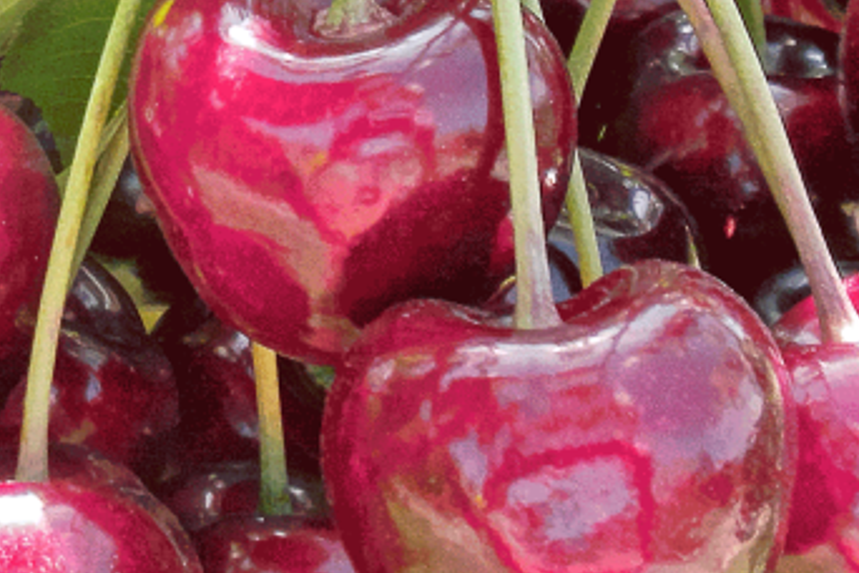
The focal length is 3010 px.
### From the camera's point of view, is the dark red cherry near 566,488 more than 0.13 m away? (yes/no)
Yes.

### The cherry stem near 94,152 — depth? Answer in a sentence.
The depth is 0.189 m.

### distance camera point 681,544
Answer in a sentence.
I'd say 0.170 m.

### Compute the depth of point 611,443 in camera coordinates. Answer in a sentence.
I'd say 0.170 m.

